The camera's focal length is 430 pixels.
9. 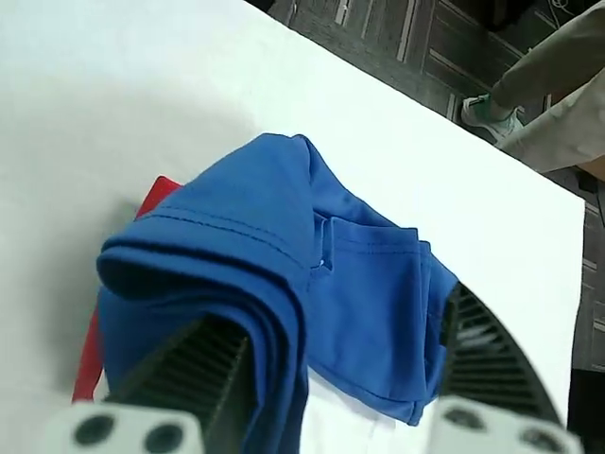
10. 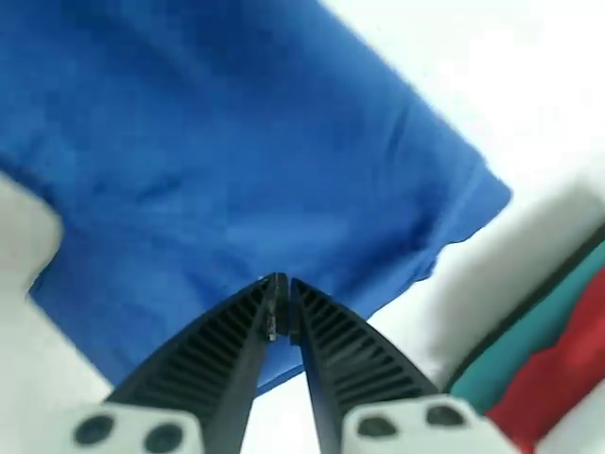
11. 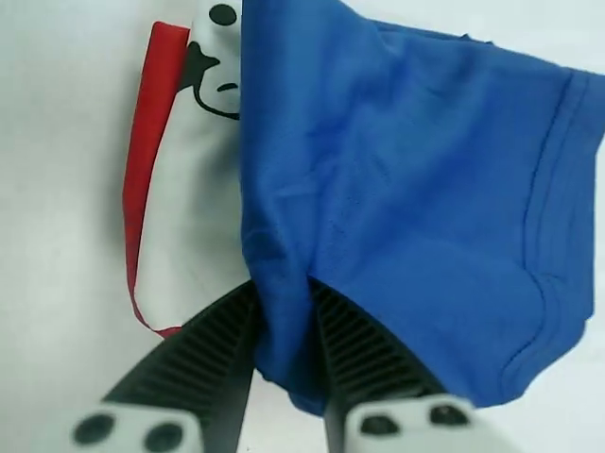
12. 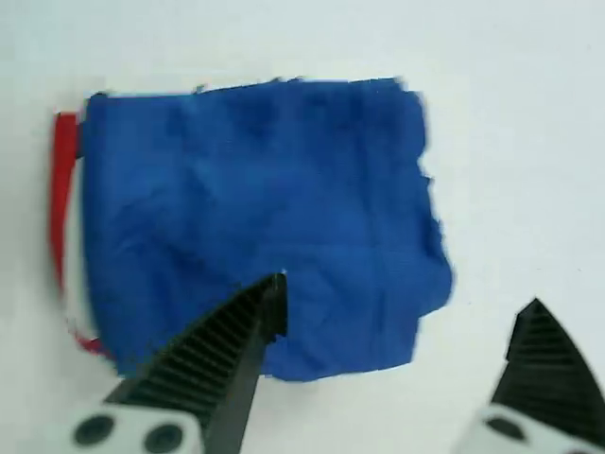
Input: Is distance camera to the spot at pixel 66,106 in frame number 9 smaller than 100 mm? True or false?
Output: false
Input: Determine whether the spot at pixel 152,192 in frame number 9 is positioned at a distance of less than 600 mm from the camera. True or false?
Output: true
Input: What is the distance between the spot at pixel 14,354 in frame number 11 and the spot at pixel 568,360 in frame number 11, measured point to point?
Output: Looks like 339 mm.
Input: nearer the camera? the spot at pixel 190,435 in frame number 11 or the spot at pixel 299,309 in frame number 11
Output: The spot at pixel 190,435 in frame number 11 is the nearer one.
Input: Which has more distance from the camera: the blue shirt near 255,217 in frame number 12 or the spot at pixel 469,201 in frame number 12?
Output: The spot at pixel 469,201 in frame number 12 is the farther one.
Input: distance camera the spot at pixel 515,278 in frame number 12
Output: 311 mm from the camera.
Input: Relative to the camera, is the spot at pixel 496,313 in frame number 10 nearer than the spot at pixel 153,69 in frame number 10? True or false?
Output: false
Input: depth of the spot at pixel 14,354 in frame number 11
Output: 233 mm or so.
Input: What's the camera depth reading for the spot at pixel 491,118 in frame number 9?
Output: The camera is 1469 mm from the spot at pixel 491,118 in frame number 9.
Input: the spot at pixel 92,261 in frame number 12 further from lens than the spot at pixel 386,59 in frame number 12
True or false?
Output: false
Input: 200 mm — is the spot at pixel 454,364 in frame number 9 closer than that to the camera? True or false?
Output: true
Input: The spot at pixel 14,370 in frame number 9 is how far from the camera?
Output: Its depth is about 238 mm.
